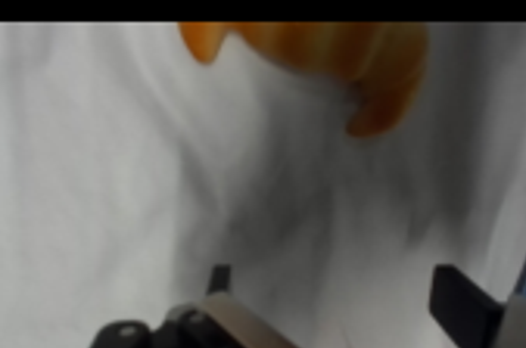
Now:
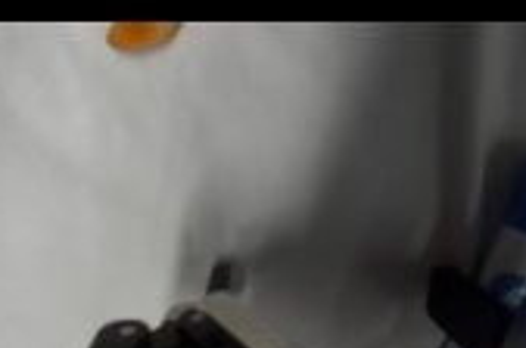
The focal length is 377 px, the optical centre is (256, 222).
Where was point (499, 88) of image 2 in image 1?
out of view
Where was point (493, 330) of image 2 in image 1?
on the gripper
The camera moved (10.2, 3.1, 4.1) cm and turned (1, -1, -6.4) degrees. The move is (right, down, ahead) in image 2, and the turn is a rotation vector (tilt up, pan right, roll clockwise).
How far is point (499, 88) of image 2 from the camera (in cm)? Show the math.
Same point in image 1: out of view, so can't triangulate
Estimated depth ≈ 12.5 cm
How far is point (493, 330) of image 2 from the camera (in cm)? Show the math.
Same point in image 1: it moves with the camera, so can't triangulate
Estimated depth ≈ 10.8 cm
